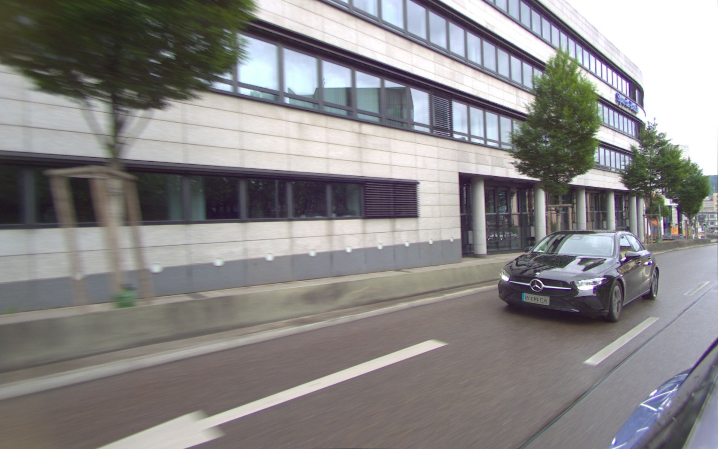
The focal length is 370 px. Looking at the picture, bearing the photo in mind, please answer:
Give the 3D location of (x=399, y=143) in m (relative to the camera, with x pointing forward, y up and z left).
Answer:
(14.63, 2.93, -1.80)

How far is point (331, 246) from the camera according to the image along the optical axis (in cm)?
1233

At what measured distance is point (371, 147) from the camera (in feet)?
44.7

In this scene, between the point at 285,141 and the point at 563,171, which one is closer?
the point at 285,141

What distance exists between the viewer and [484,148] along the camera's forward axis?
1862 centimetres

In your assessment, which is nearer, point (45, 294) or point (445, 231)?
point (45, 294)

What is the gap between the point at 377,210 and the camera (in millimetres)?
14616

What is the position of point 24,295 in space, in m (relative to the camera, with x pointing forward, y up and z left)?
(7.38, -1.43, 6.55)

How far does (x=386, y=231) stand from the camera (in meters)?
14.0

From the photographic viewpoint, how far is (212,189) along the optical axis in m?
20.2

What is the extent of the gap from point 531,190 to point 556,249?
745 inches

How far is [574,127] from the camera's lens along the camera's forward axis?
44.3ft

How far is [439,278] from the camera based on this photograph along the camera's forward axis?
8033 millimetres

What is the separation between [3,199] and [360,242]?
30.3 ft

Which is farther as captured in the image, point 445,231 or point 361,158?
point 445,231

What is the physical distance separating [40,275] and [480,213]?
1764cm

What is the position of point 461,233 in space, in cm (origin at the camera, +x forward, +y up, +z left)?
(1707, -57, -493)

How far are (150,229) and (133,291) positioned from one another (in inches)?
56.0

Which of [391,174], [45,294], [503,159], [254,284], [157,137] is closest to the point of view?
[45,294]

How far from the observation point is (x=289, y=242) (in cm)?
1128

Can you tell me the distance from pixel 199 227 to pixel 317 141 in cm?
459

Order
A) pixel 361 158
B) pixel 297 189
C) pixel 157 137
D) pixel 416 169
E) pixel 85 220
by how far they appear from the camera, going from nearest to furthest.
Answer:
pixel 85 220, pixel 157 137, pixel 361 158, pixel 416 169, pixel 297 189

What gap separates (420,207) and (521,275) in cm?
909
